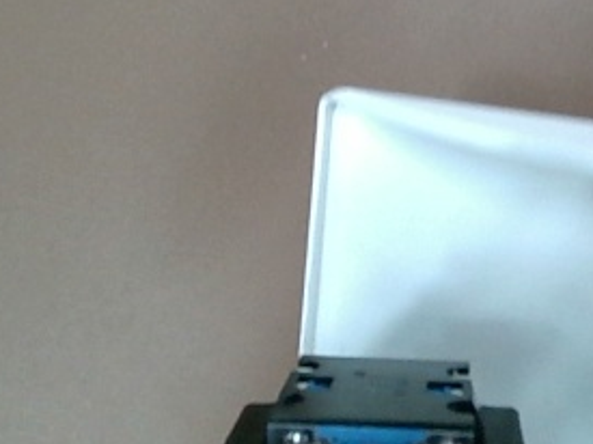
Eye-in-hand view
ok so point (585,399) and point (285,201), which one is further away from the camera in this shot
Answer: Between point (585,399) and point (285,201), the object deeper in the scene is point (285,201).
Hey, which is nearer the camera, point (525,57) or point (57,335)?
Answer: Depth-wise, of point (525,57) and point (57,335), the nearer is point (525,57).
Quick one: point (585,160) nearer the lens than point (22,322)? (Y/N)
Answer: Y
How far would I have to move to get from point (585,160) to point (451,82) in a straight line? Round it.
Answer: As the crow flies, point (585,160) to point (451,82) is 17 centimetres.
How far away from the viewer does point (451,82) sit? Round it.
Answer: From the lens, point (451,82) is about 37 centimetres away.
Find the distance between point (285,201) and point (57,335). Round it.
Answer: Going straight from point (285,201) to point (57,335) covers 15 centimetres.
